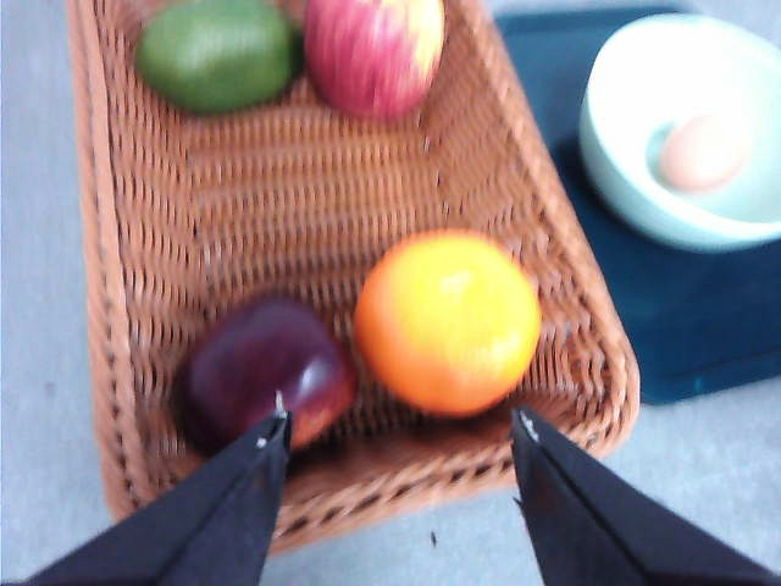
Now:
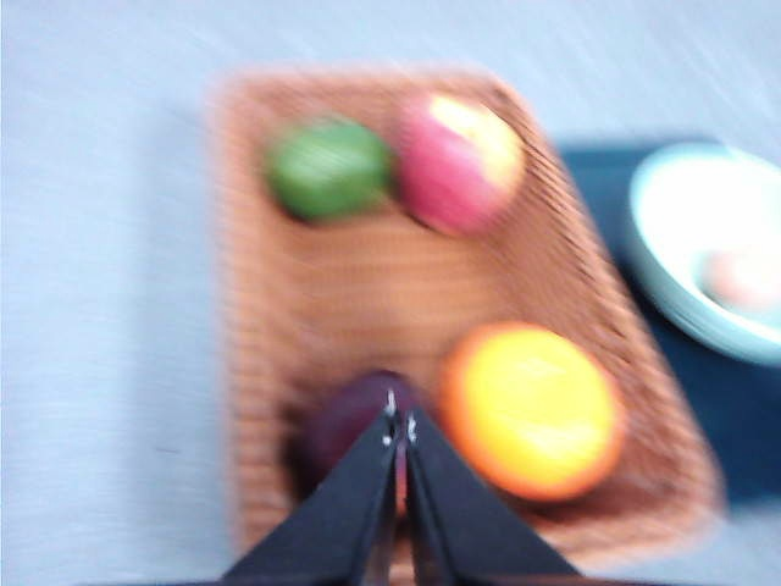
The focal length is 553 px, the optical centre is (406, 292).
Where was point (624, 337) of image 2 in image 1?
[555, 234]
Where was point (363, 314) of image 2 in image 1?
[267, 222]
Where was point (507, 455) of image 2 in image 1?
[419, 378]
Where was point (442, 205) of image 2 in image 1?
[351, 86]
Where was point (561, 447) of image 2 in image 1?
[478, 365]
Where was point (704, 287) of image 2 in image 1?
[655, 169]
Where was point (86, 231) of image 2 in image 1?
out of view
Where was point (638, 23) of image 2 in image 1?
out of view
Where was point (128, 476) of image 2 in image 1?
[7, 421]
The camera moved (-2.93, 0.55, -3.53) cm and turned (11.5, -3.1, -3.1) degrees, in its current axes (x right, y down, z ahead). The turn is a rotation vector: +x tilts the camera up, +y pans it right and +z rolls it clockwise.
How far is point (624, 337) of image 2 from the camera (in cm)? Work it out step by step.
Match in image 1: (555, 234)
Lens distortion: small
With the camera's turn undone = (555, 234) rotated by (-11.5, 3.1, 3.1) degrees = (588, 354)
Parallax in x = 588 − 624 = -36 px
Pixels from centre = 588 − 406 = 182 px
Depth = (focal length × move right − pixels from centre × move ahead) / parallax = (553 × (-2.93) − 182 × (-3.53)) / (-36) = (-1620.29 − (-642.46)) / (-36) = -977.83 / (-36) = 27.2 cm
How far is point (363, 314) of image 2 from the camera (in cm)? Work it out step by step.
Match in image 1: (267, 222)
Lens distortion: small
With the camera's turn undone = (267, 222) rotated by (-11.5, 3.1, 3.1) degrees = (300, 327)
Parallax in x = 300 − 363 = -63 px
Pixels from centre = 300 − 406 = -106 px
Depth = (focal length × move right − pixels from centre × move ahead) / parallax = (553 × (-2.93) − (-106) × (-3.53)) / (-63) = (-1620.29 − 374.18) / (-63) = -1994.47 / (-63) = 31.7 cm
